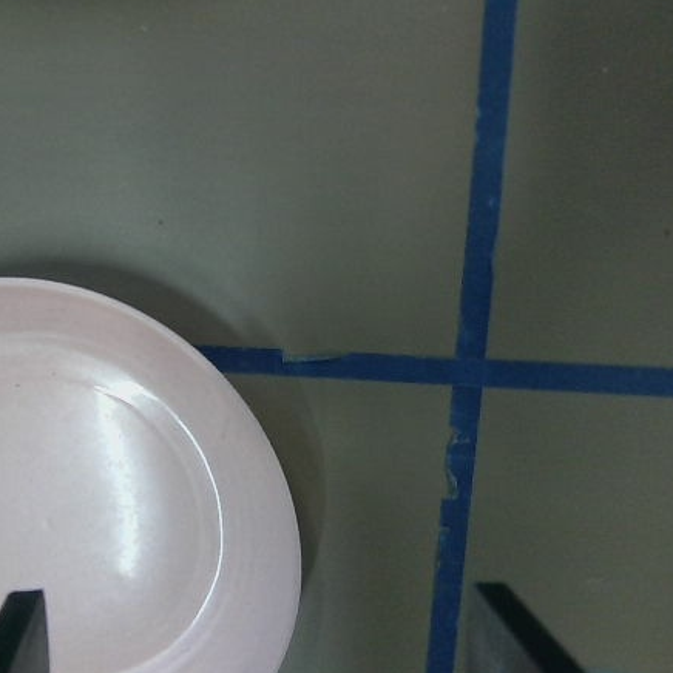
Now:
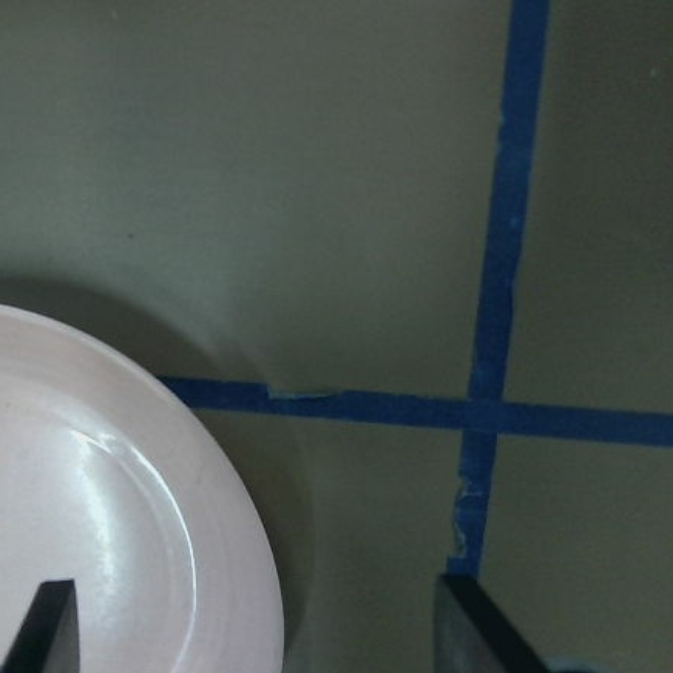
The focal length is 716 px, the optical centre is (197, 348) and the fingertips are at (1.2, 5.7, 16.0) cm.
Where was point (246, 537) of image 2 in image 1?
[266, 486]
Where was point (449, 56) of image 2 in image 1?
[433, 59]
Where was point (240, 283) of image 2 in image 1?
[256, 261]
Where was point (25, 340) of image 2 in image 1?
[70, 314]
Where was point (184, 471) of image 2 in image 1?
[211, 428]
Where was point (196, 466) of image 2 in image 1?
[222, 423]
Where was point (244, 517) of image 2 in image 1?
[265, 468]
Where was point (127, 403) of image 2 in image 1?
[161, 368]
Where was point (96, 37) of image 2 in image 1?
[128, 49]
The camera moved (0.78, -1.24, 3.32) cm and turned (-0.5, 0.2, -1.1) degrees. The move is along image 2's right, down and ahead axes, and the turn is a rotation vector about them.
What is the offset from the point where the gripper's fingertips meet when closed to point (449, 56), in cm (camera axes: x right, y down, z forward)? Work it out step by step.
Match in image 1: (433, 59)
Lens distortion: small
Without the rotation = (433, 59) rotated by (0.5, -0.2, 1.1) degrees = (437, 57)
Parallax in x = 437 − 449 = -12 px
Pixels from centre = 437 − 197 = 240 px
Depth = (focal length × move right − pixels from centre × move ahead) ÷ parallax = (716 × 0.78 − 240 × 3.32) ÷ (-12) = (558.48 − 796.8) ÷ (-12) = -238.32 ÷ (-12) = 19.9 cm
Right of the camera = (x − centre x) × depth ÷ focal length = (449 − 197) × 19.9 ÷ 716 = 7.0 cm
Down from the camera = (y − centre y) × depth ÷ focal length = (56 − 348) × 19.9 ÷ 716 = -8.1 cm
From the fingertips = (right, down, depth) − fingertips = (7.0, -8.1, 19.9) − (1.2, 5.7, 16.0) = (5.8, -13.8, 3.9) cm
Between the fingers? no
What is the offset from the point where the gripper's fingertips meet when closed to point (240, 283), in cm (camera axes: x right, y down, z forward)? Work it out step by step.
Match in image 1: (256, 261)
Lens distortion: small
Without the rotation = (256, 261) rotated by (0.5, -0.2, 1.1) degrees = (255, 256)
Parallax in y = 256 − 283 = -27 px
Pixels from centre = 256 − 348 = -92 px
Depth = (focal length × move down − pixels from centre × move ahead) ÷ parallax = (716 × (-1.24) − (-92) × 3.32) ÷ (-27) = (-887.84 − (-305.44)) ÷ (-27) = -582.4 ÷ (-27) = 21.6 cm
Right of the camera = (x − centre x) × depth ÷ focal length = (240 − 197) × 21.6 ÷ 716 = 1.3 cm
Down from the camera = (y − centre y) × depth ÷ focal length = (283 − 348) × 21.6 ÷ 716 = -2.0 cm
From the fingertips = (right, down, depth) − fingertips = (1.3, -2.0, 21.6) − (1.2, 5.7, 16.0) = (0.1, -7.7, 5.6) cm
Between the fingers? no
